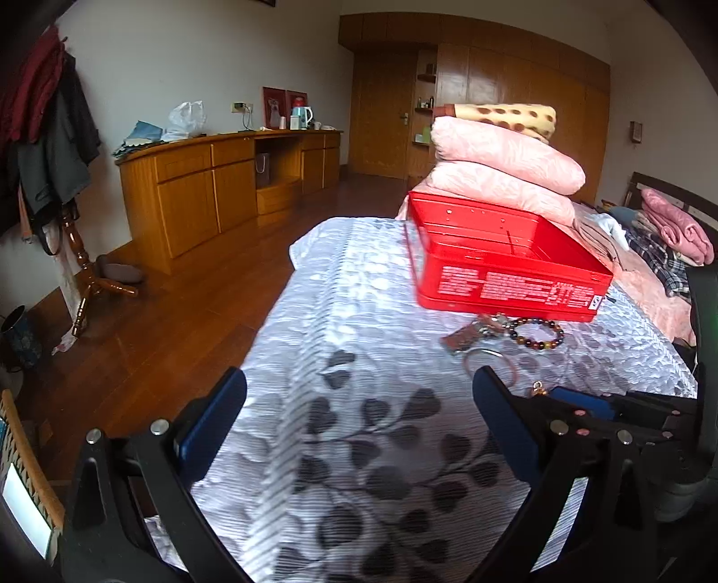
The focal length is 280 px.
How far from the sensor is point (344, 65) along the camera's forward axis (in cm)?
295.2

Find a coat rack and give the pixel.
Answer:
(76, 241)

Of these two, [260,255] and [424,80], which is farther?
[424,80]

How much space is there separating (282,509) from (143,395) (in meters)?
0.899

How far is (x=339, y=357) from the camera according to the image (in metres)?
0.202

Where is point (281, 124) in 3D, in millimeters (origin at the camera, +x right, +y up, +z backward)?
(-656, 1415, -1917)

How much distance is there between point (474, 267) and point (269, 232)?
1.724 m

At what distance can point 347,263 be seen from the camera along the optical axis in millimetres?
329

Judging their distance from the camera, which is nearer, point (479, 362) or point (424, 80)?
point (479, 362)

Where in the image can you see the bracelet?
(536,334)

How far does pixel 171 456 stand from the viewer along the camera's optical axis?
0.174 ft

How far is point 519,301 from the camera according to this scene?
0.814 ft

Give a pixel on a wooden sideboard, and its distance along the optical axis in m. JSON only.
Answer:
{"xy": [216, 189], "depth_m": 1.366}

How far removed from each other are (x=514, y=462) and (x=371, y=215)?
7.247ft

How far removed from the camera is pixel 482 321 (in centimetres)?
22.3

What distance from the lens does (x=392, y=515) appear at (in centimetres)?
10.6

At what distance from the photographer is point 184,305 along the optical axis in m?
1.060

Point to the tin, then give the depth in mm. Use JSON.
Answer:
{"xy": [503, 265], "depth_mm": 229}

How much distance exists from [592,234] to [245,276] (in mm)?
1561

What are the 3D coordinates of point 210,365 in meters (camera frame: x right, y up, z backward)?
(-0.509, -0.241, -0.818)

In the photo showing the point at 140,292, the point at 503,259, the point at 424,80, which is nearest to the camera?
the point at 503,259
